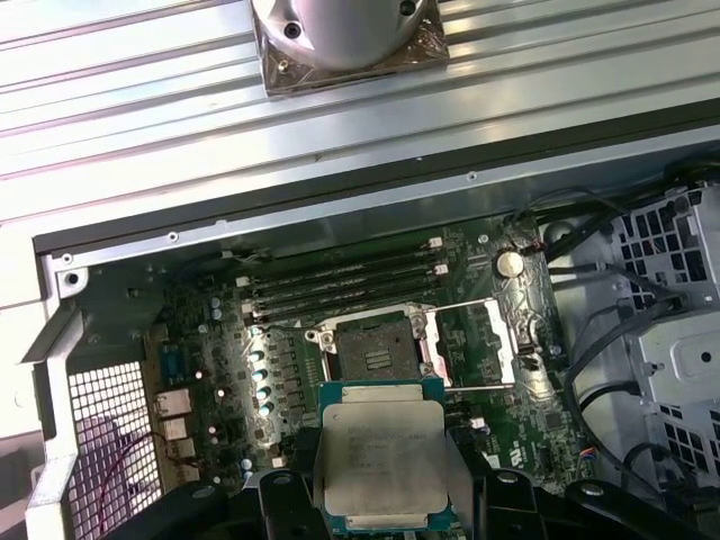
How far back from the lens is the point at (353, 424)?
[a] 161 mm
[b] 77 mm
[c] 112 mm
a
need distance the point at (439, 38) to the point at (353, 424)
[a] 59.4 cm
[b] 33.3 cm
b
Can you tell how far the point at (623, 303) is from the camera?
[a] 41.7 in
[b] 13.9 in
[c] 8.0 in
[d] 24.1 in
b
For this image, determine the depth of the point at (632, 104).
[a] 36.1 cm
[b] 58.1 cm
a
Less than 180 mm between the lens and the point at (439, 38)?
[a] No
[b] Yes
a
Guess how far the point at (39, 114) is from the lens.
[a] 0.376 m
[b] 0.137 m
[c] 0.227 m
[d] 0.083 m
a
